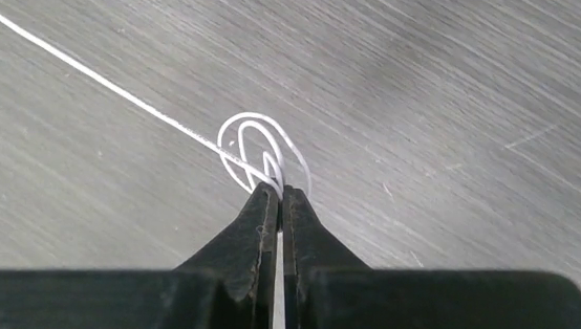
Measured from the camera, the closer of pixel (132, 110) and pixel (494, 275) is pixel (494, 275).
Pixel (134, 240) is at a depth of 310 mm.
The estimated depth of pixel (210, 112) from the camera is 270 mm.
The camera is separated from pixel (181, 104) by 271 mm.
From the viewpoint of this photo, pixel (63, 237) is 322 mm away.
